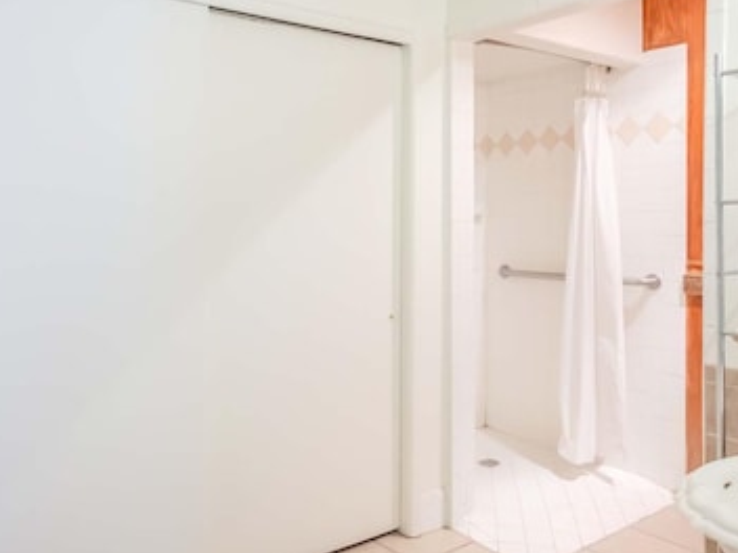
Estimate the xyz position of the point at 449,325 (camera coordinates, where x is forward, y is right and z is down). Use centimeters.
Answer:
(268, 32, 19)

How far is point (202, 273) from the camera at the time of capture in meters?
2.10

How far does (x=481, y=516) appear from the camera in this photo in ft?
9.41

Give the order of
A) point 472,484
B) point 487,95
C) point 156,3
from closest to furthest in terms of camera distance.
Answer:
point 156,3, point 472,484, point 487,95

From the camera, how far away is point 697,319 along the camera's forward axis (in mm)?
3038

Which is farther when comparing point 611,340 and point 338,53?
point 611,340

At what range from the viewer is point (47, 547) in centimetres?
188

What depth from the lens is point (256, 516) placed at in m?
2.32

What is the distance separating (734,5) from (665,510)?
2145mm

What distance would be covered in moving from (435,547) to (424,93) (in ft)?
5.69

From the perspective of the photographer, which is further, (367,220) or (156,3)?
(367,220)

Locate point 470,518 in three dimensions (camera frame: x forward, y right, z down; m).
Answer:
(2.84, 0.42, 0.99)

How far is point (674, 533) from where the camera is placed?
2.76m

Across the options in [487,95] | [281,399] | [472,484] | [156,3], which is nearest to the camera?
[156,3]

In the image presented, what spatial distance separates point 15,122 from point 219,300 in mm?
796

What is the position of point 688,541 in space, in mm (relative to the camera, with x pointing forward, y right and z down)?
(2685, 1234, 1017)

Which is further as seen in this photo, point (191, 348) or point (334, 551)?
point (334, 551)

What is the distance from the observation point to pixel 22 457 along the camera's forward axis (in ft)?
5.98

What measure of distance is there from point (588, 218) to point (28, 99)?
2494 mm

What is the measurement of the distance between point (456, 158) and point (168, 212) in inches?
46.4

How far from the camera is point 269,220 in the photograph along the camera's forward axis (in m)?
2.24

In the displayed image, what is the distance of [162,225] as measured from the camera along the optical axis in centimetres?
199

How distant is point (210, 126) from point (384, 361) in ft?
3.63
